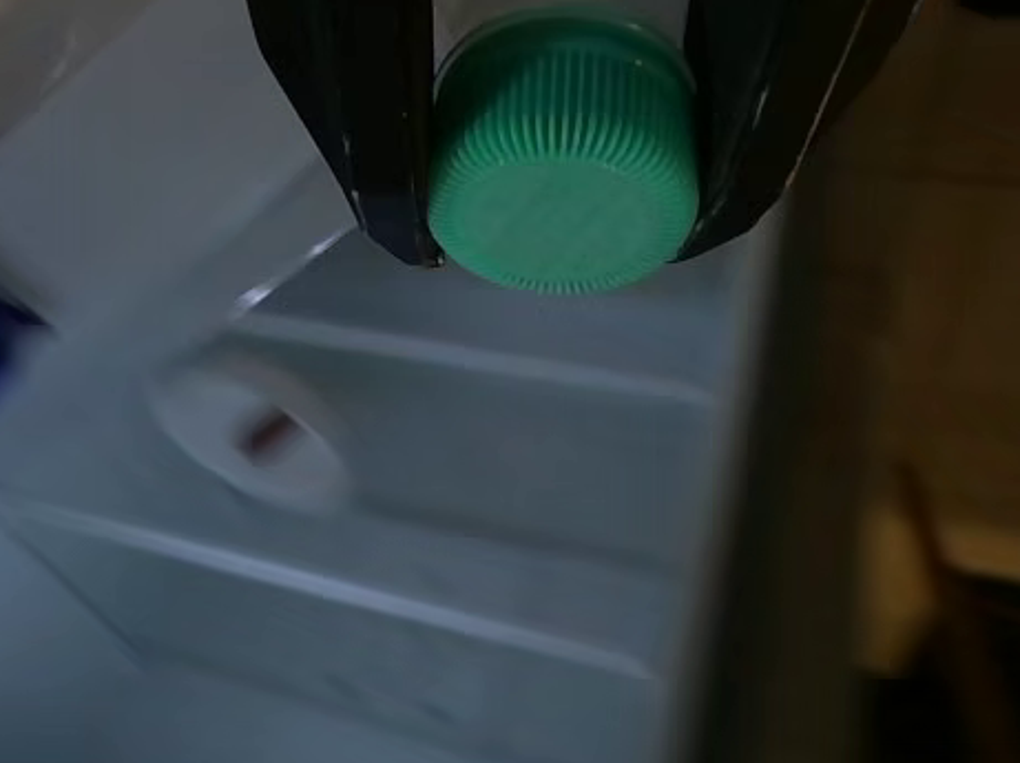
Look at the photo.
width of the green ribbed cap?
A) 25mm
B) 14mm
A)
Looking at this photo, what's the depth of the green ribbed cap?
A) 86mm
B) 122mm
A)
